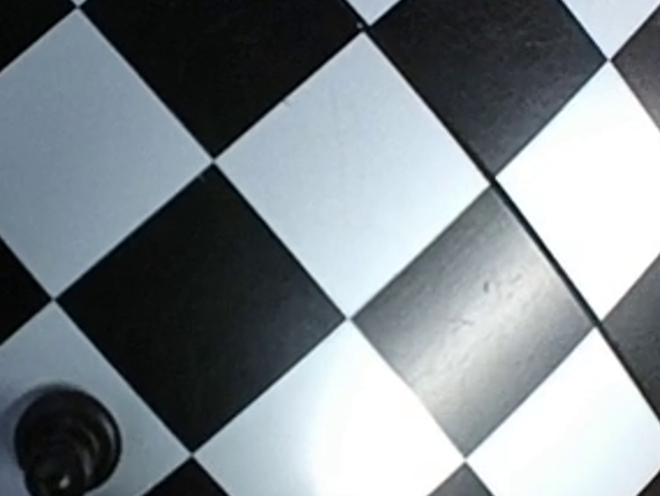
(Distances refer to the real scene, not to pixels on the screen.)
From point <40, 219> to point <262, 193> it is 3.3 centimetres.
The direct distance between point <253, 490> and point <420, 225> works out to 4.8 centimetres.
In camera coordinates, point <156, 330> has a depth of 11.5 centimetres.
Point <40, 219> lies at roughly 11.1 centimetres from the camera.
